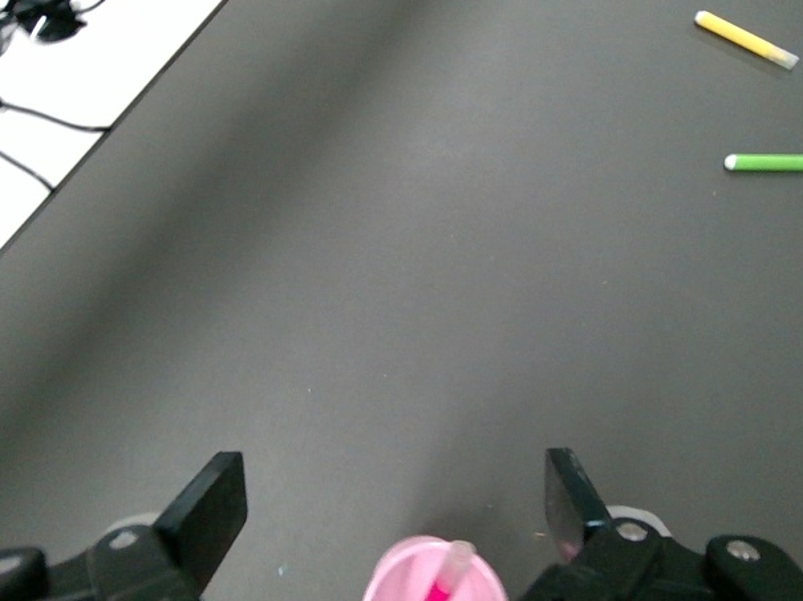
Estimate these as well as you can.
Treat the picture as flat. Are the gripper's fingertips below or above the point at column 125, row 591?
In the picture, the gripper's fingertips are above the point at column 125, row 591.
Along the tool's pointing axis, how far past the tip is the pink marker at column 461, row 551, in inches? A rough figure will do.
6 in more.
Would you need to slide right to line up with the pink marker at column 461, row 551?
Yes.
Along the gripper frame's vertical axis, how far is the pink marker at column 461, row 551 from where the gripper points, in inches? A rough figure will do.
Move 5 in down.
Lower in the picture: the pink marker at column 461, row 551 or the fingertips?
The pink marker at column 461, row 551 is lower in the picture.
